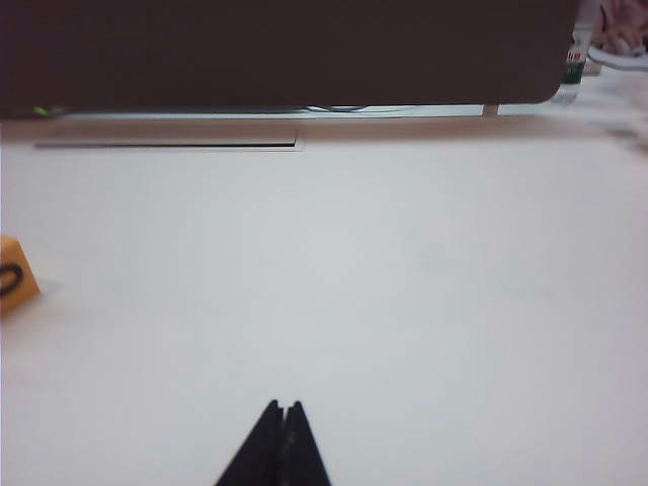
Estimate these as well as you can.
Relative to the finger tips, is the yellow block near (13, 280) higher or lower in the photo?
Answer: Higher.
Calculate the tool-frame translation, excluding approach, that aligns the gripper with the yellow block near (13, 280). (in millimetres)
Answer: Left: 235 mm, down: 127 mm.
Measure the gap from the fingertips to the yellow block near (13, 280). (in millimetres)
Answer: 343 mm.
